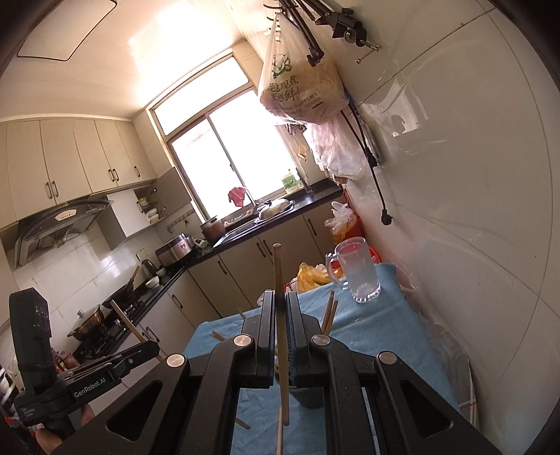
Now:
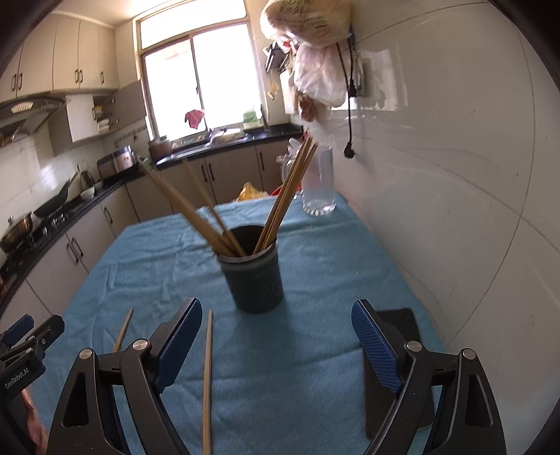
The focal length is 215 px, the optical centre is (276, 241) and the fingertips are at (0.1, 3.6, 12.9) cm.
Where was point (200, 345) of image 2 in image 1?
[274, 433]
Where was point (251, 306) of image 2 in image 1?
[311, 404]
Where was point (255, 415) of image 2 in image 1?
out of view
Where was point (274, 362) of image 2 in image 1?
[326, 442]
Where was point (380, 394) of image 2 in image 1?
out of view
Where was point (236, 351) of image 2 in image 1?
[300, 437]
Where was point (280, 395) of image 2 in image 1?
out of view
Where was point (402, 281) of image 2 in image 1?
[435, 364]
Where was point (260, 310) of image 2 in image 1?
[318, 405]
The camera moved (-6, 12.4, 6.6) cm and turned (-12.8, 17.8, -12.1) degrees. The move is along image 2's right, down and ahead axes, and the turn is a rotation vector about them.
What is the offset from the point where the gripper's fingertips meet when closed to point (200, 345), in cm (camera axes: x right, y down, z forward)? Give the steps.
Same point in image 1: (274, 433)
Lens distortion: too large to triangulate
Estimated depth: about 25.0 cm
Right of the camera: about -10.1 cm
Down from the camera: about 13.8 cm
Offset = (right, down, depth) - fingertips = (-10.1, 13.8, 25.0) - (0.1, 3.6, 12.9) = (-10.2, 10.2, 12.1) cm
Is that point where the fingertips would close? no
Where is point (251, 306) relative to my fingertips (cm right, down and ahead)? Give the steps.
Same point in image 1: (311, 404)
Lens distortion: too large to triangulate
Estimated depth: about 27.9 cm
Right of the camera: about -3.3 cm
Down from the camera: about 8.7 cm
Offset = (right, down, depth) - fingertips = (-3.3, 8.7, 27.9) - (0.1, 3.6, 12.9) = (-3.4, 5.1, 15.0) cm
Is that point where the fingertips would close? no
